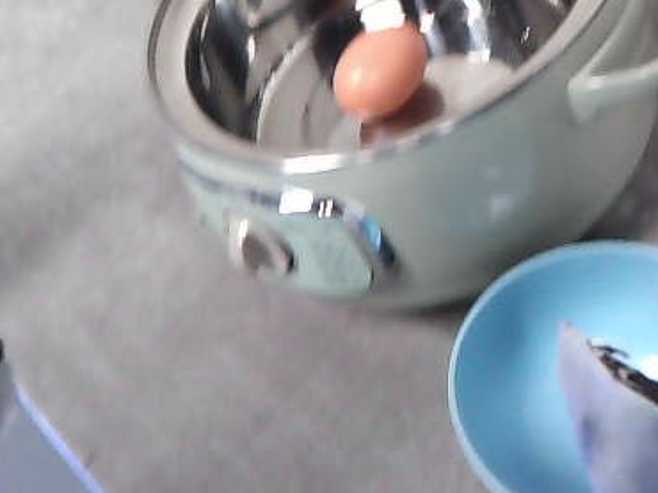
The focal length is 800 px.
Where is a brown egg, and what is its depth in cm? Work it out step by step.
Location: (381, 72)
Opposite edges: (342, 109), (420, 31)
Size in the image = √((420 - 342)² + (109 - 31)²) = 110 px
Actual size ≈ 5.8 cm
Depth = focal length × actual size / size in the image = 800 × 5.8 / 110 = 42.2 cm
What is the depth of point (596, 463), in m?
0.121
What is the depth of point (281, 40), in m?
0.468
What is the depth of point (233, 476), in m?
0.407
